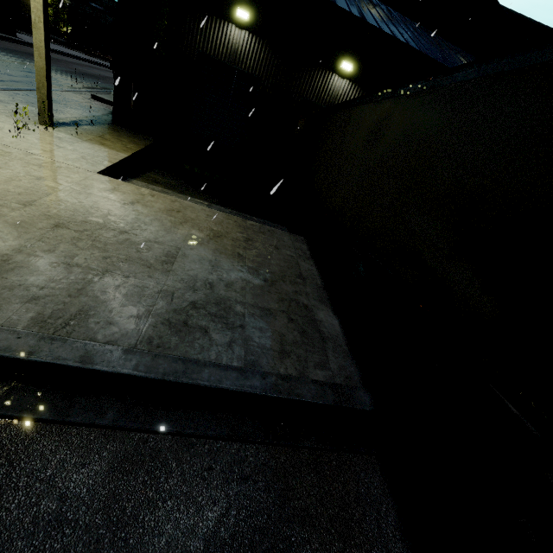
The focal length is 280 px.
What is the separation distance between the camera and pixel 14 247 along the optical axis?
368cm

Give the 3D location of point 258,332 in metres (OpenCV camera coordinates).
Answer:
(-0.25, 0.80, 3.97)

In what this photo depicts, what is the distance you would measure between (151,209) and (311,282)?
3821 millimetres

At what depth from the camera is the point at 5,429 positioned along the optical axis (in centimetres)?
230

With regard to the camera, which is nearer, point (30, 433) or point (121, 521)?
point (121, 521)

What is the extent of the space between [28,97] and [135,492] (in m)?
14.0

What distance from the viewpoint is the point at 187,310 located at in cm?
383

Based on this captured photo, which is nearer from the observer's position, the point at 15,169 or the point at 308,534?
the point at 308,534

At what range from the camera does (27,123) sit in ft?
25.7

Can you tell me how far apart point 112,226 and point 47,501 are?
4.05 metres

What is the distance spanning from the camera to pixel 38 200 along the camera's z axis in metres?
4.80

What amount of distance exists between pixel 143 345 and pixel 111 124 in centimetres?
1171

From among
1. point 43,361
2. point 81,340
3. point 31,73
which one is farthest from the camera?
point 31,73

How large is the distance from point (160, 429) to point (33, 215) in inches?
161

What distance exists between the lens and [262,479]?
2664 mm

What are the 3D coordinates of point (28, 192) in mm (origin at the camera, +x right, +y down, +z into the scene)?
(-4403, -1498, 4918)

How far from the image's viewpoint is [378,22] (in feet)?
26.8

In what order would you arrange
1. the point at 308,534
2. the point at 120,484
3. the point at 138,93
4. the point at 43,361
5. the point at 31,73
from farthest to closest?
the point at 31,73, the point at 138,93, the point at 43,361, the point at 308,534, the point at 120,484

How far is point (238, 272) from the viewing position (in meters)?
5.12

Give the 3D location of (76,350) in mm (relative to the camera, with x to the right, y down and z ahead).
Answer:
(-2008, 742, 2775)

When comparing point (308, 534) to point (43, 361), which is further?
point (43, 361)

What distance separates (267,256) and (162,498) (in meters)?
4.53

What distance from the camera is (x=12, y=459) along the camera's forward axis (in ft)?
7.11
